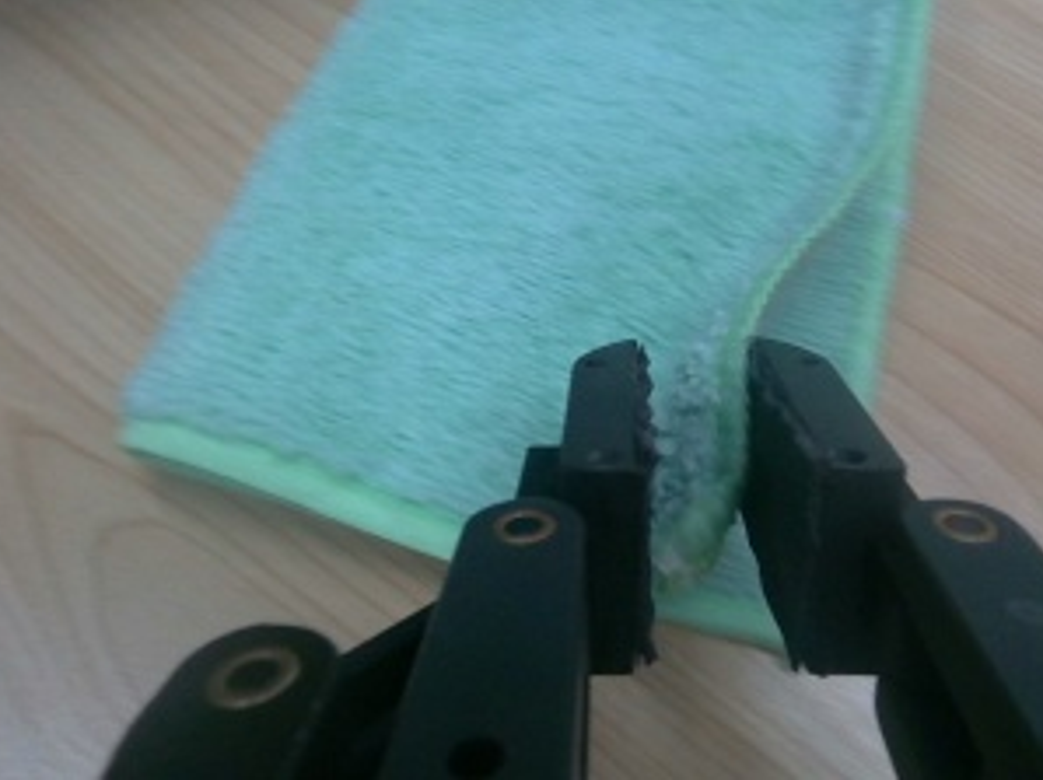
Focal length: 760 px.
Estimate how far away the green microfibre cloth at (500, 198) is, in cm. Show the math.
True span ~ 13.3 cm
Edge pixels: (273, 136), (884, 304)
Apparent span = sqrt((884 - 273)**2 + (304 - 136)**2) = 634 px
Distance from the camera = focal length * true span / apparent span = 760 * 13.3 / 634 = 15.9 cm
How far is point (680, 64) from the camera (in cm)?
16.9
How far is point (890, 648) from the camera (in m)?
0.071
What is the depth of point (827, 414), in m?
0.082
